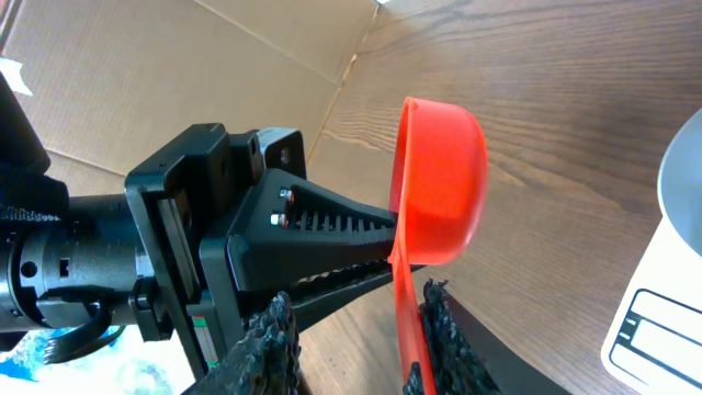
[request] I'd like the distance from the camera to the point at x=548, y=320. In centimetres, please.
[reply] 29.0 centimetres.
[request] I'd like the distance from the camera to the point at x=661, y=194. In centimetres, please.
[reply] 18.7 centimetres.
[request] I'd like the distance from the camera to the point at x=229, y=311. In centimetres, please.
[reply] 12.1 centimetres.
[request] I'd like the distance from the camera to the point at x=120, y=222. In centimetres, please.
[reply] 12.8 centimetres.
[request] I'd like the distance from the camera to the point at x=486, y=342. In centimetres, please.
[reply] 6.5 centimetres.
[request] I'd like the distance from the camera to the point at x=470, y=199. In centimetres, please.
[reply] 11.8 centimetres.
